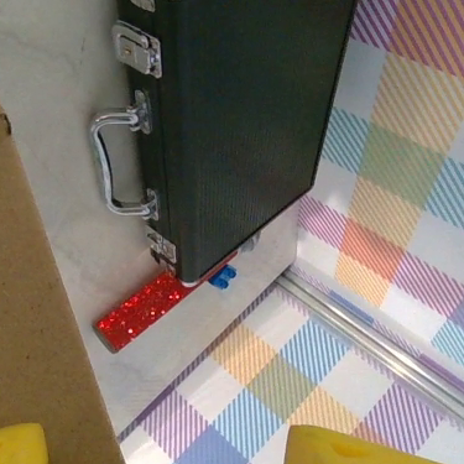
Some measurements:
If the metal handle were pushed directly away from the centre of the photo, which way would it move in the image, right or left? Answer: left
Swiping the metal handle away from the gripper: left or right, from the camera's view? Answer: left
